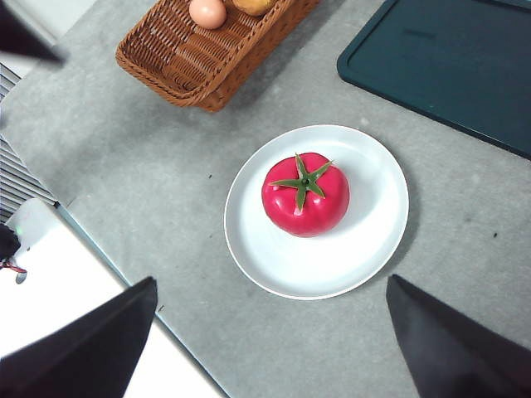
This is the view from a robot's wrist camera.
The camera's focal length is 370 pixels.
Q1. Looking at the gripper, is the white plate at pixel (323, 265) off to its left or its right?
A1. right

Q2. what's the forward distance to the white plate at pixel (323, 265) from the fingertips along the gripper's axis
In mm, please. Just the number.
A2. 204

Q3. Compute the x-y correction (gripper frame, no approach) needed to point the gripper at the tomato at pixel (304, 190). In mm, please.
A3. right 28, down 39

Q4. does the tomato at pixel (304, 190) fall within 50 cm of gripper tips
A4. yes

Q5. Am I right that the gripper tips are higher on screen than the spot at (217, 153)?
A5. no

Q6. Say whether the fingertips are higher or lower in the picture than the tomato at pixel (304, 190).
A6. lower

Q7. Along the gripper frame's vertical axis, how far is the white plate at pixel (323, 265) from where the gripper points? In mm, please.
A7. down 117

